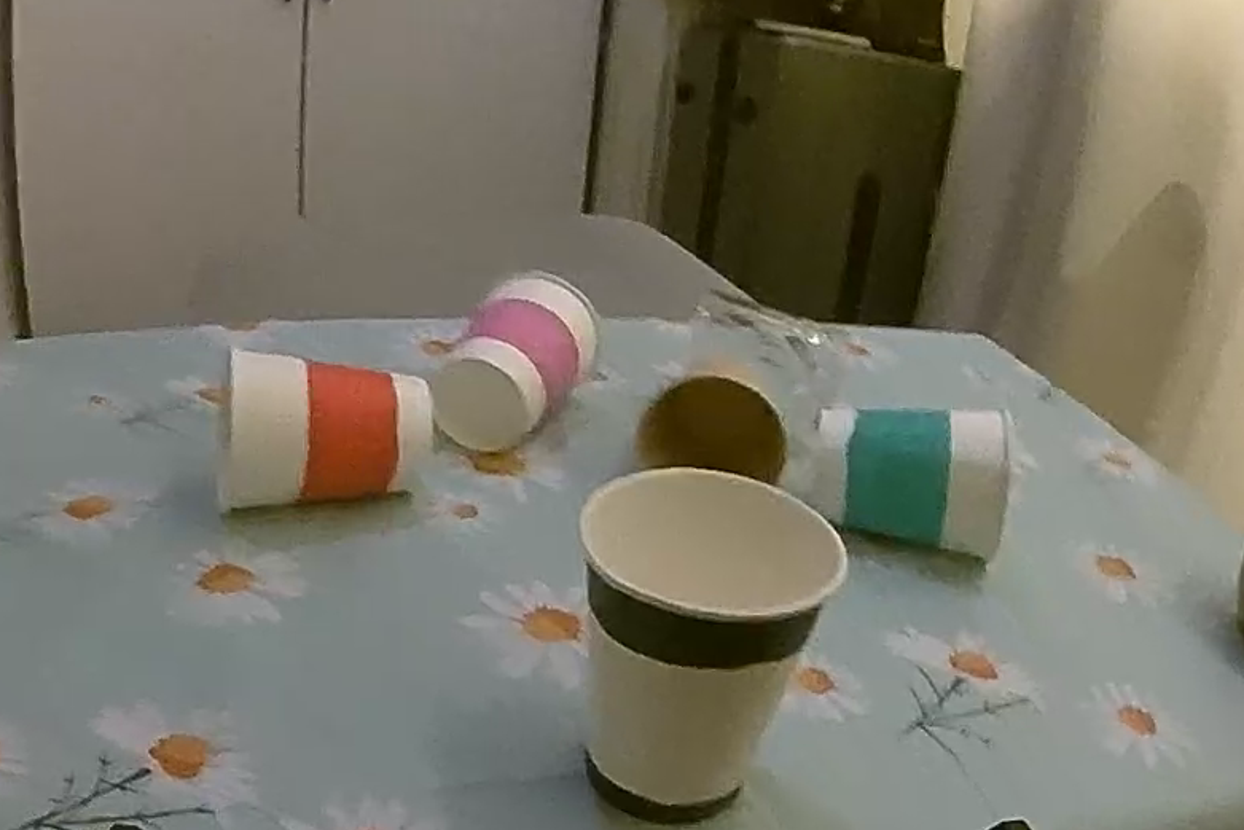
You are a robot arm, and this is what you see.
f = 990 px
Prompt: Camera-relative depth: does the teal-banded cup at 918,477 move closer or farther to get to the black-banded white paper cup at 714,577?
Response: closer

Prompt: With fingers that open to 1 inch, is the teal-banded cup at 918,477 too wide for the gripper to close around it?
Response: yes

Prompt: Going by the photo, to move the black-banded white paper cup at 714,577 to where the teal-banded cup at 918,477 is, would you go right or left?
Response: right

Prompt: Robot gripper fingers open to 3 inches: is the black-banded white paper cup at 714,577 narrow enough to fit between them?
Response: yes

